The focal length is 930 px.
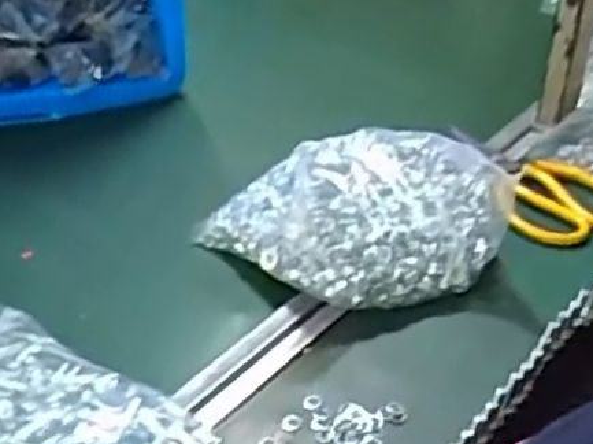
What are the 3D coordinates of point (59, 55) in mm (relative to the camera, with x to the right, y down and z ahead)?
(-241, -167, 980)

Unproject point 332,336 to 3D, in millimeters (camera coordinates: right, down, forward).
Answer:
(27, 87, 697)

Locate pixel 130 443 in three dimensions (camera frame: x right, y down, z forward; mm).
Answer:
(-105, 140, 580)

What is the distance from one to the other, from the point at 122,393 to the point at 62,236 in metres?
0.236

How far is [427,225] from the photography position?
0.745 m

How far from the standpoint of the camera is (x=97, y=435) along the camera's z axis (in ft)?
1.905

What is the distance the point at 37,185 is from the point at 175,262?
0.585 ft

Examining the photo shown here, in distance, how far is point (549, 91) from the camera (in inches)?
35.34

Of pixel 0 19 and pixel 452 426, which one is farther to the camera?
pixel 0 19

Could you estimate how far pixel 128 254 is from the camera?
78.8cm

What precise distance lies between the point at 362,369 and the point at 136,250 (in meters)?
0.233

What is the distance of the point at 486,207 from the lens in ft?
2.477

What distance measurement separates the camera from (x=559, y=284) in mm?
759

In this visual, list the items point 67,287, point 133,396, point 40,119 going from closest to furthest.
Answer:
point 133,396
point 67,287
point 40,119

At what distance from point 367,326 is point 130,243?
0.223 meters

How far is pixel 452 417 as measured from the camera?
63.7 cm

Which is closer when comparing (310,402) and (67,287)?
(310,402)

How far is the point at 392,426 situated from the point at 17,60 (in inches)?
21.92

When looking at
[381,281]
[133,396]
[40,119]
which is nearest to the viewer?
[133,396]

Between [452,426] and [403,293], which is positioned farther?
[403,293]

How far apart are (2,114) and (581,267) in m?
0.572

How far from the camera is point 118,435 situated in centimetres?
58.3

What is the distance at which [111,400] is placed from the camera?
0.616 metres
